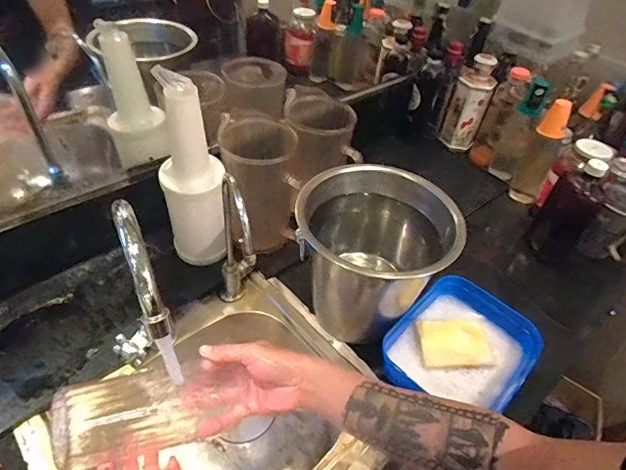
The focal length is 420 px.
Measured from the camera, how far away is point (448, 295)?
67.1cm

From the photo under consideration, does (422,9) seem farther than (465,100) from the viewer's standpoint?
Yes

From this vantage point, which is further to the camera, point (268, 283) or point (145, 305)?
point (268, 283)

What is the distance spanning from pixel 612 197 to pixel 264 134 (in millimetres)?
654

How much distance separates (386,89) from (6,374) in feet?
3.170

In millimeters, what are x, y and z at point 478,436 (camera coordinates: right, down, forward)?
(159, 193, 401)

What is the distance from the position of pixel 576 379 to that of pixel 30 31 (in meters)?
1.874

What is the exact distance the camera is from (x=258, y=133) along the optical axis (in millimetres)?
712

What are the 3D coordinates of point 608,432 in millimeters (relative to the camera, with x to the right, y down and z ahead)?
(957, 641, 1357)

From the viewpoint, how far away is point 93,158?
109.5 cm

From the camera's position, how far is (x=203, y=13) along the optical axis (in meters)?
1.977

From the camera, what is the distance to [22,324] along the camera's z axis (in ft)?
2.009

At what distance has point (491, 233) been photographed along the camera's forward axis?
3.175ft

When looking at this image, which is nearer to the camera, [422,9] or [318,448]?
[318,448]

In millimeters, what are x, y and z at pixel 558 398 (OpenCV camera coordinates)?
(812, 541, 1384)

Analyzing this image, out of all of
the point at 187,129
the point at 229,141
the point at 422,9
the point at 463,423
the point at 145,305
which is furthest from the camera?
the point at 422,9

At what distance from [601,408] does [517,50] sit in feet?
3.773

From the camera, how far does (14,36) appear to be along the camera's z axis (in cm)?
104.9

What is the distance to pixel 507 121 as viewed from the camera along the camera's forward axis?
999 mm

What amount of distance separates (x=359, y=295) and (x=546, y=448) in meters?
0.310

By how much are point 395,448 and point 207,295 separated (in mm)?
387

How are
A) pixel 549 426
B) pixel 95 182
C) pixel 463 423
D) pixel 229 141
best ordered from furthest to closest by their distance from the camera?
pixel 549 426 > pixel 229 141 > pixel 95 182 > pixel 463 423

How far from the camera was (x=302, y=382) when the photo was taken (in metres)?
0.450
